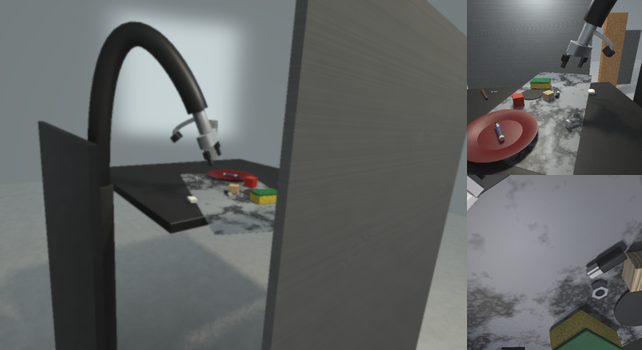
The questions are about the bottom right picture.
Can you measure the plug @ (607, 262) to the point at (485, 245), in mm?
~124 mm

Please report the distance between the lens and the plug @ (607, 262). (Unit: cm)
~24.0 cm

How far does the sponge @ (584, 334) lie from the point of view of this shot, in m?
~0.282 m

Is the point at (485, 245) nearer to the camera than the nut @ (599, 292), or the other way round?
The point at (485, 245)

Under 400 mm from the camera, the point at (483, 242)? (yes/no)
Yes

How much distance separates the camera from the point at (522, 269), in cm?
~24.7 cm

